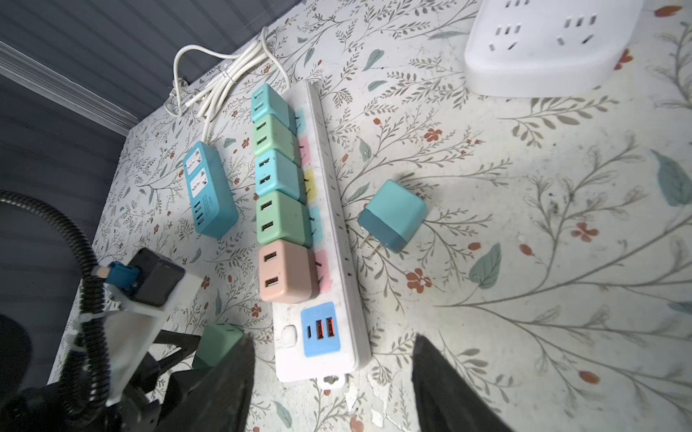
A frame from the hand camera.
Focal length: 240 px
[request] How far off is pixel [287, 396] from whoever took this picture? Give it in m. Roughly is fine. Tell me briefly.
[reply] It's 0.22 metres away.
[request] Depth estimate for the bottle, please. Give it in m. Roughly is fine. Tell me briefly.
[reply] I don't see the bottle anywhere in the frame.
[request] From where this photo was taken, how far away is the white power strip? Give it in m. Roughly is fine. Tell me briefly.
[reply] About 0.22 metres from the camera.
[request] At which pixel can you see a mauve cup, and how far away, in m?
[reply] This photo doesn't show any mauve cup.
